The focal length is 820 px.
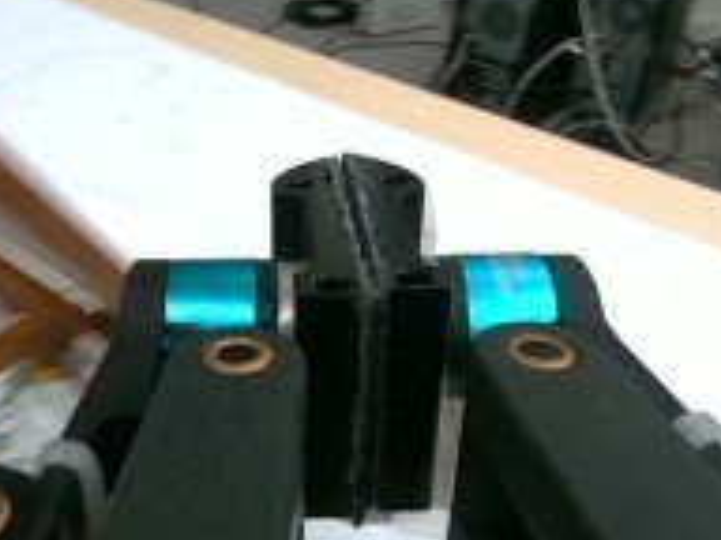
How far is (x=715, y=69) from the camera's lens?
6.663 ft

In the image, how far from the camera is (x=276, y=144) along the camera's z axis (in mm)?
455

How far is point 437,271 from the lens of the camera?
0.302ft

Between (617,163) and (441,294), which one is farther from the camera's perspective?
(617,163)

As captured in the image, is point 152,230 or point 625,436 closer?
point 625,436

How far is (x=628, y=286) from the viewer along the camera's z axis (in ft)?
1.25

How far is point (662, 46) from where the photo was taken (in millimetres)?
1757

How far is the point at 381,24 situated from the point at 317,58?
156.5cm

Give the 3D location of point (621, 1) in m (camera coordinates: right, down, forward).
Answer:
(0.502, -0.525, 1.653)

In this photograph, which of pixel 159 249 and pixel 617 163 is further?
pixel 617 163

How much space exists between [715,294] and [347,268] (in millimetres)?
330

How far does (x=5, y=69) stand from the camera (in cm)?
50.8

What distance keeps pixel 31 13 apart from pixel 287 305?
0.56 m

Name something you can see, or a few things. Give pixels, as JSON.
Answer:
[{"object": "fine string", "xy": [362, 519]}]

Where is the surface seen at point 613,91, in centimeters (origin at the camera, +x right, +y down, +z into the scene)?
(52.2, -37.3, 176.8)

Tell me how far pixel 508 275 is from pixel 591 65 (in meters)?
1.71

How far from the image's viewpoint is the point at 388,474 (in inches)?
3.86

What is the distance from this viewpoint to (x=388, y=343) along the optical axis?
0.296 ft
